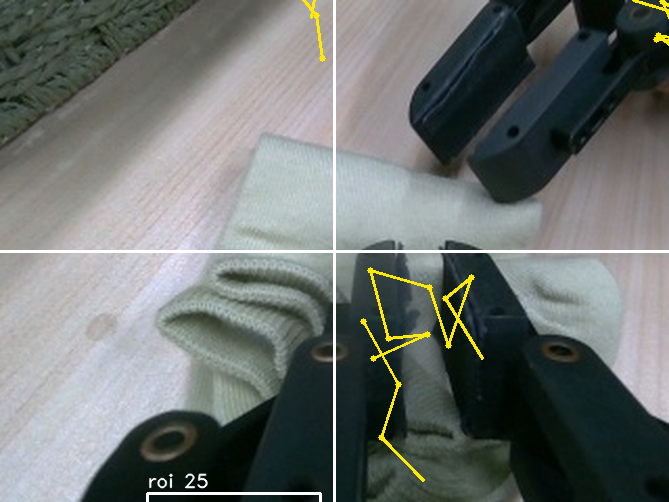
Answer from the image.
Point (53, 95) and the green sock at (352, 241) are 9.2 cm apart.
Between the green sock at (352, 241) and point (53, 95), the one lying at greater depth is point (53, 95).
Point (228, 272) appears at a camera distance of 8.8 cm.
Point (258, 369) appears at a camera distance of 8.2 cm.
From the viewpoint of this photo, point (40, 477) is 9.0 cm away.
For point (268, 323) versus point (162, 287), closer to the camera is point (268, 323).
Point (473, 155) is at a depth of 11.0 cm.
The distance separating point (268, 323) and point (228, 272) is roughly 1.3 cm.
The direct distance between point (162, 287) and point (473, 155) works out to 8.2 cm.
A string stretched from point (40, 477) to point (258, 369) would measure 4.7 cm.
